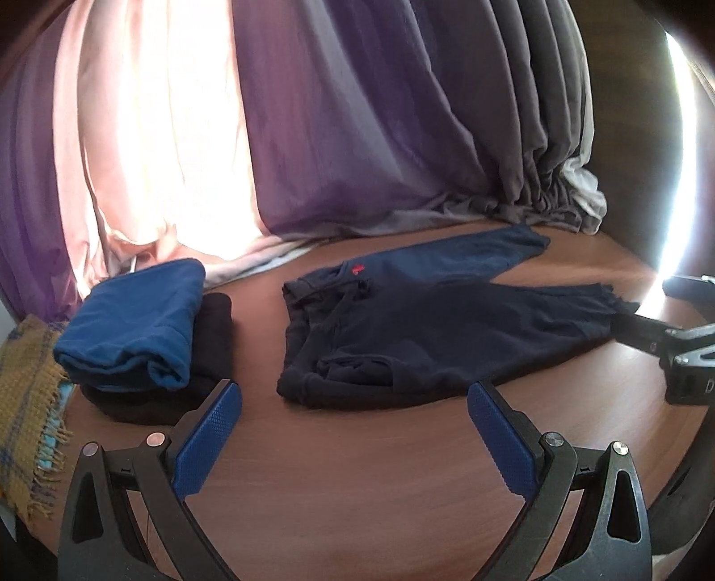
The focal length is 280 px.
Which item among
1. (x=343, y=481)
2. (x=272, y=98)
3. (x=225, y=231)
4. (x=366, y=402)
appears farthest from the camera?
(x=225, y=231)

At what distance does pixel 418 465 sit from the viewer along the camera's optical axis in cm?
19.2

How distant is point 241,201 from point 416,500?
547 millimetres

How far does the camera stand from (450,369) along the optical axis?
0.814 ft

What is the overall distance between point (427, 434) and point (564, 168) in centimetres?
64.8

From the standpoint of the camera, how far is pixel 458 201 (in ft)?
1.90

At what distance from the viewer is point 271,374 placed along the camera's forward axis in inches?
11.50

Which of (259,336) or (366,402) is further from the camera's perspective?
(259,336)

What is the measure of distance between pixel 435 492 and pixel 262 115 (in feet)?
1.93

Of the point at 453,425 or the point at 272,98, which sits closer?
the point at 453,425

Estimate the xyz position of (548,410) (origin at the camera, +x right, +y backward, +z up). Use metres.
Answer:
(0.186, -0.202, -0.105)

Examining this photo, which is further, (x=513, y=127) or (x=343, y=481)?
(x=513, y=127)

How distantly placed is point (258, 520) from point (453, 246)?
0.49 m

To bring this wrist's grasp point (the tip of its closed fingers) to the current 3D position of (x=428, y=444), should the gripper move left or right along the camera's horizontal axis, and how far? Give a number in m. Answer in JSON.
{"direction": "right", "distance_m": 0.061}

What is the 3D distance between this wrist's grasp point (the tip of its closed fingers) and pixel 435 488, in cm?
13.5

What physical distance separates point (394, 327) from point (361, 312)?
0.05 metres

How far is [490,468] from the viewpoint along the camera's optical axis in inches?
6.88

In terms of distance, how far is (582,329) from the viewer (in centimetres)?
25.2

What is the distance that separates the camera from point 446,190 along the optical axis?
0.58 meters

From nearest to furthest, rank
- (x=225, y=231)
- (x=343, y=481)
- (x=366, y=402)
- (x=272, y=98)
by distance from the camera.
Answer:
(x=343, y=481) < (x=366, y=402) < (x=272, y=98) < (x=225, y=231)

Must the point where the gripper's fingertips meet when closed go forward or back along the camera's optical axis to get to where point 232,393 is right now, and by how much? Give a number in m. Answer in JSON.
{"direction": "back", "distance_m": 0.028}

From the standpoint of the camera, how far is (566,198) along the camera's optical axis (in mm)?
478

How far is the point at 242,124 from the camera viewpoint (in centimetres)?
40.1

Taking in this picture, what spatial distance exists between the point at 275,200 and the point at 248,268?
141 mm

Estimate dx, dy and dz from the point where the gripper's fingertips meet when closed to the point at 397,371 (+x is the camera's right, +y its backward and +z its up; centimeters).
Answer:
(3.6, -10.9, -2.8)

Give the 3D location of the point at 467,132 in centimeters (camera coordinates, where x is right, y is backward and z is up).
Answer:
(21.5, -42.9, 33.1)

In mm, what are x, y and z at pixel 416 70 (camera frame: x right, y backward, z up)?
(105, -348, 412)
